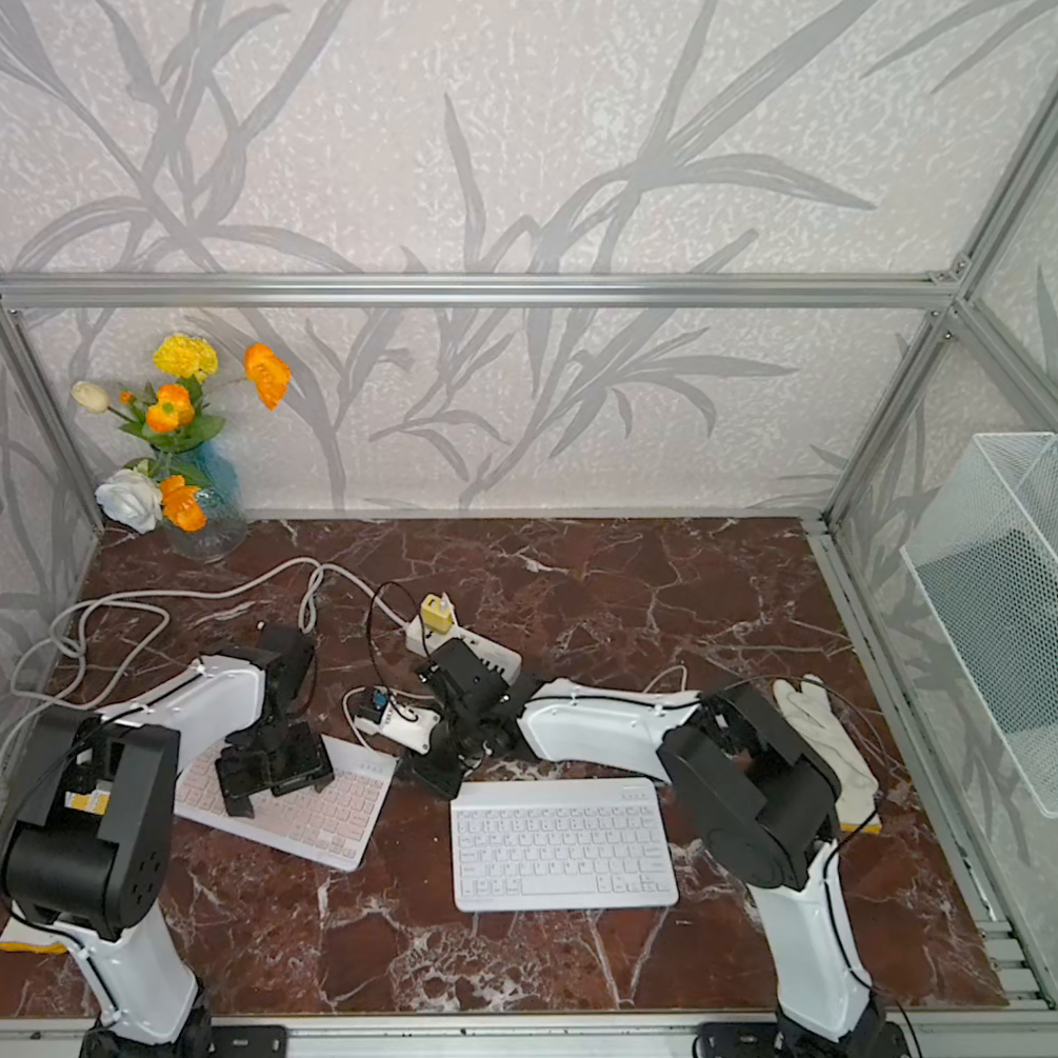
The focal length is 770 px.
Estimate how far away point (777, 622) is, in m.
1.106
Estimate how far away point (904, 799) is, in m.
0.937
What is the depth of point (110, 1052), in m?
0.659
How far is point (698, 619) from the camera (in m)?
1.109
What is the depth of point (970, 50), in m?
0.788
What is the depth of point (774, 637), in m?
1.091
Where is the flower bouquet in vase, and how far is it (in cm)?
(183, 486), 90.4 cm
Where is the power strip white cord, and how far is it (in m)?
(291, 561), 1.163 m
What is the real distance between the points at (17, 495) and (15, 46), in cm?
52.5
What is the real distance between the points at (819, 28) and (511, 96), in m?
0.310
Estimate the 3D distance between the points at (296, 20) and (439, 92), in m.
0.156
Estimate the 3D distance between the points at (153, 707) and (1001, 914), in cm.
95.5
